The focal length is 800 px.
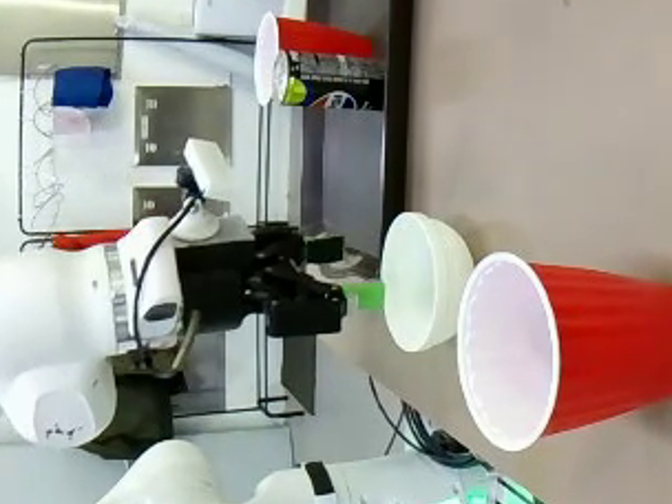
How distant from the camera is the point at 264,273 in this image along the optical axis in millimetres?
636

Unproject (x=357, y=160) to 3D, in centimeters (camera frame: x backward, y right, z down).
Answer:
(-88.6, 2.2, -10.2)

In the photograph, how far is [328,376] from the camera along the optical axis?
149.94 inches

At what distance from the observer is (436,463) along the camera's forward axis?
3.126 ft

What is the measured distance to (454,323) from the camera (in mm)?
606

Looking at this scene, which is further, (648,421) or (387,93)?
(387,93)

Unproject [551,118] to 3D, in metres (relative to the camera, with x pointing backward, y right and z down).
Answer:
(-0.528, 0.145, -0.093)

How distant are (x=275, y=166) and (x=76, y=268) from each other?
351.0 centimetres

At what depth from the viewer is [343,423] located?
3.64 meters

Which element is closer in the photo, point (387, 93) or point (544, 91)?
point (544, 91)

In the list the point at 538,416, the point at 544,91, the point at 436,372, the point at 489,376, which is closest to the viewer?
the point at 538,416

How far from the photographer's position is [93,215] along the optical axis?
3779 mm

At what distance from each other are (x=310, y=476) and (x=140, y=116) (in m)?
3.18

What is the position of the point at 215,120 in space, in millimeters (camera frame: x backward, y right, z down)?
(-3957, -605, -661)

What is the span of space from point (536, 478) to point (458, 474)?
1.304ft

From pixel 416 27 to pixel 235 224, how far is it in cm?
26.9

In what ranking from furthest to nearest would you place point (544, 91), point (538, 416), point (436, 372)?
point (436, 372), point (544, 91), point (538, 416)

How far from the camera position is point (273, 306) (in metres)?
0.62

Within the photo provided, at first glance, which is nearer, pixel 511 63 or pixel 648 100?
pixel 648 100

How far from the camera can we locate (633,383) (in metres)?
0.37

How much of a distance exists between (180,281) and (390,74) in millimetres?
296

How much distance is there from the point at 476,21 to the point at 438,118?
0.10m

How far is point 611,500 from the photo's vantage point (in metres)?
0.46
